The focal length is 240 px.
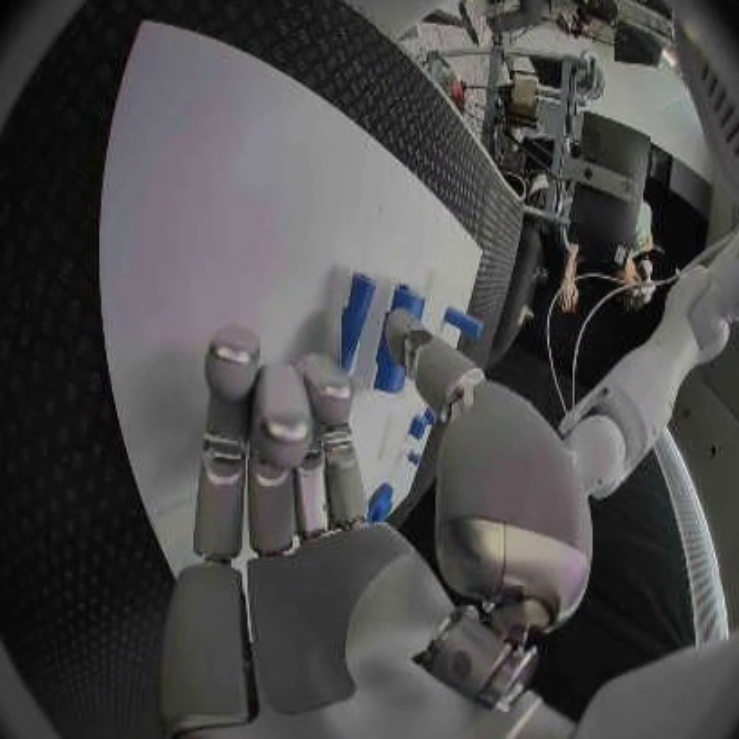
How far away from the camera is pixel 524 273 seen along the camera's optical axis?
1.17 metres

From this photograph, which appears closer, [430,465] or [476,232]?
[476,232]

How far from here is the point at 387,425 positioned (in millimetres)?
265

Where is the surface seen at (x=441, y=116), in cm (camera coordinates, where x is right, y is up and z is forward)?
(6.1, 17.2, 16.1)

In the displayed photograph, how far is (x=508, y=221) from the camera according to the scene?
40.7cm

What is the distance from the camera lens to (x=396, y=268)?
0.18 m

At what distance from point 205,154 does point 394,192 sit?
0.12m

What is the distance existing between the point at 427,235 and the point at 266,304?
0.484 ft

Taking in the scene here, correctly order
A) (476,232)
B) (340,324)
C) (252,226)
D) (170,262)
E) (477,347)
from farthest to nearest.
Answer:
(477,347) → (476,232) → (340,324) → (252,226) → (170,262)

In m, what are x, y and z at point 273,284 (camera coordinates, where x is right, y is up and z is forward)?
(-0.046, 0.033, 0.110)

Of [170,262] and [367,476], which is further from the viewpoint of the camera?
[367,476]

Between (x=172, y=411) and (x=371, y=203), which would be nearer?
(x=172, y=411)

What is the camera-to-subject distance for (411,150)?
15.1 cm

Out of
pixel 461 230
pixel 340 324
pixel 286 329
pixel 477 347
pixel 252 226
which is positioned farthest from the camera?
pixel 477 347

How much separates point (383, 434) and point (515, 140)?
4.278 ft

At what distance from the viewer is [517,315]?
4.386 feet

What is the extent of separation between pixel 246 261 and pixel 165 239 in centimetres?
3.6

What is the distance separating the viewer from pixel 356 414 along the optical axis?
0.675 ft

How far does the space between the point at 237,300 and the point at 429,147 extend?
0.17m

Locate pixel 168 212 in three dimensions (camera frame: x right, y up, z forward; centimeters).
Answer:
(-7.2, 4.6, 6.4)

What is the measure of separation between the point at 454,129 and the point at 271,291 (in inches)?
8.19

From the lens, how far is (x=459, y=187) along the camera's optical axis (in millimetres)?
222

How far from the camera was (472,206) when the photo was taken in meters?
0.26
